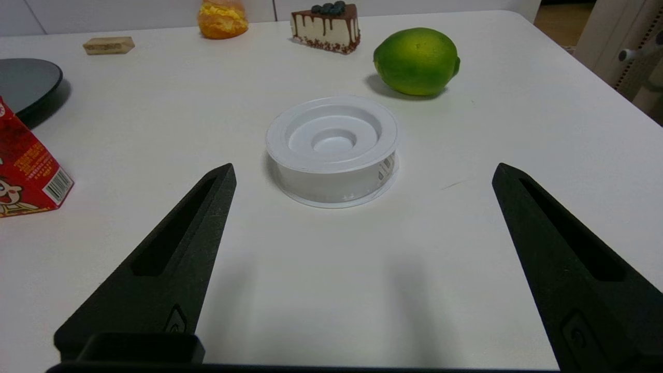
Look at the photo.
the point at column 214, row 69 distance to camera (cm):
45.8
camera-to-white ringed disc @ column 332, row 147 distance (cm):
28.1
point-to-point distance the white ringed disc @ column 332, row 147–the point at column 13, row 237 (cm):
24.7
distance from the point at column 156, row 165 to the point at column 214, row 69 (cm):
21.0
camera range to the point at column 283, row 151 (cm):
25.6
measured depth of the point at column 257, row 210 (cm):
25.9
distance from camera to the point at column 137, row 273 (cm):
7.9
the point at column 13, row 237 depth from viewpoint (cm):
24.5
